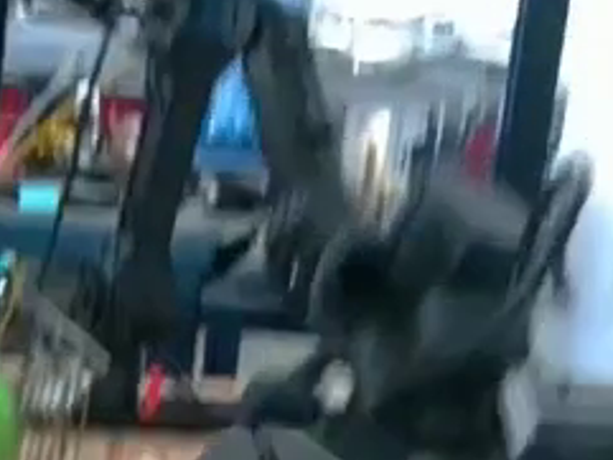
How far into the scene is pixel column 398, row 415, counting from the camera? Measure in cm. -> roughly 37.1 centimeters
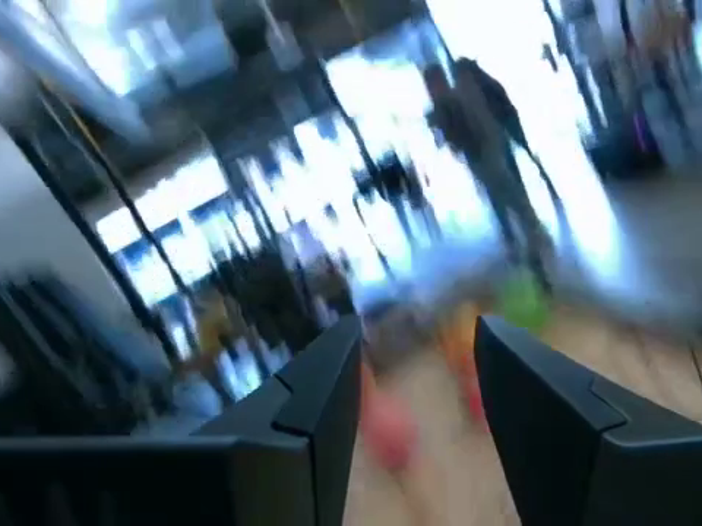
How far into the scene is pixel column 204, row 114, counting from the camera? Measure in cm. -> roughly 357.2 centimeters
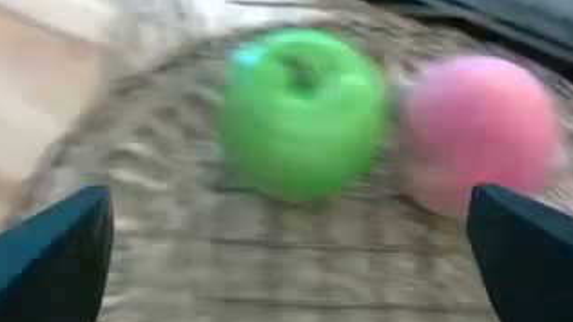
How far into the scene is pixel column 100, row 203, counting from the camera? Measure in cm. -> roughly 9.7 centimeters
